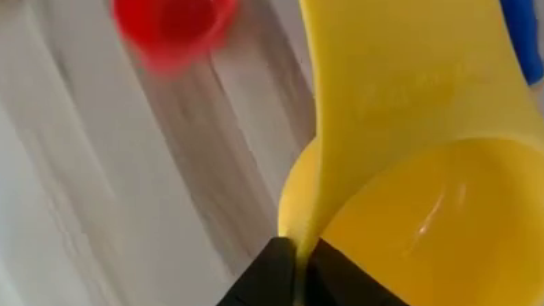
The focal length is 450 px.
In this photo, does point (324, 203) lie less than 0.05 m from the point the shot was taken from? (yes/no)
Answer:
No
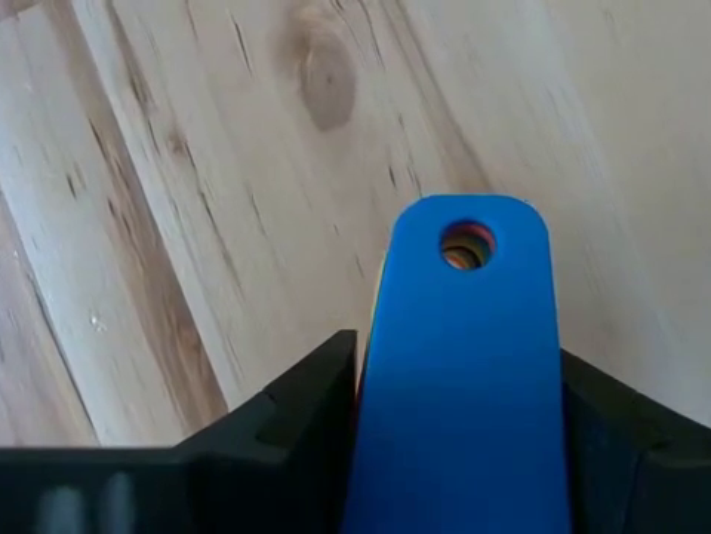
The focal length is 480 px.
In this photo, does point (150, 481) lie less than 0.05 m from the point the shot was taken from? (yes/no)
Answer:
Yes
